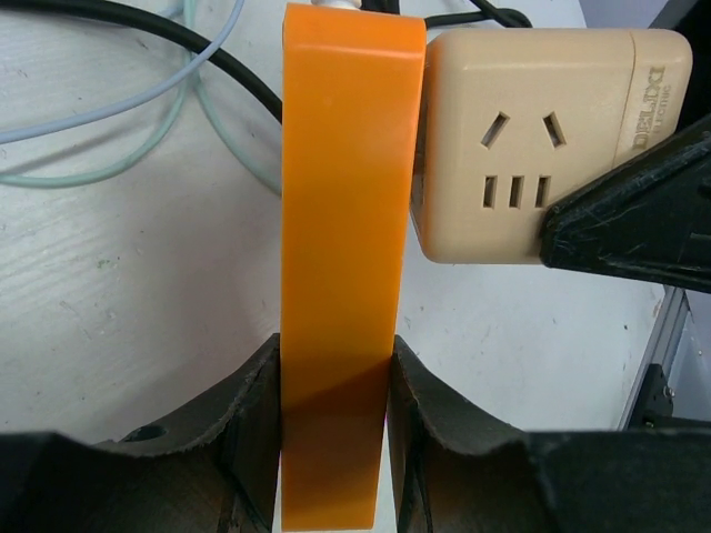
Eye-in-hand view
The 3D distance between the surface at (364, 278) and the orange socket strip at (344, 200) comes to 2.0 centimetres.
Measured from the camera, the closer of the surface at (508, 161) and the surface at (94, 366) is the surface at (508, 161).
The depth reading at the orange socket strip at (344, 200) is 10.1 centimetres.
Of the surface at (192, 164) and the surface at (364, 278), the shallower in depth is the surface at (364, 278).
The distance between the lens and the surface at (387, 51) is 9.1 centimetres.
